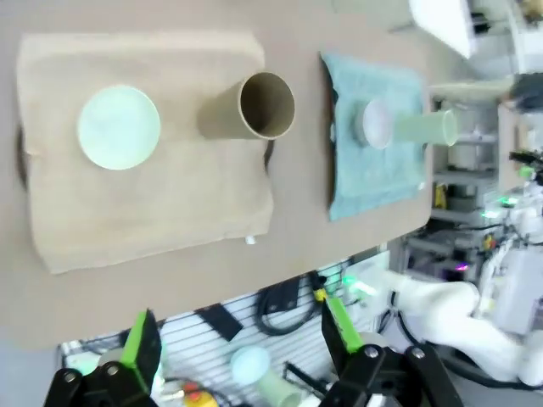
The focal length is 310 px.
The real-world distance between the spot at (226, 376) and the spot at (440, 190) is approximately 230.5 cm.
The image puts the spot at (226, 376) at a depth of 75.9 cm.
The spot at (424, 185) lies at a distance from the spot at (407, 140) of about 25.6 cm.
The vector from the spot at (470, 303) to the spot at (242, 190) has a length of 70.4 cm.
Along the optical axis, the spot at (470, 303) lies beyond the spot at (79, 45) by 34.6 cm.
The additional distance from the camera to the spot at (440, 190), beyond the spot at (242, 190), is 177.4 cm.
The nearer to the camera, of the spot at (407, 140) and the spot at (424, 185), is the spot at (407, 140).
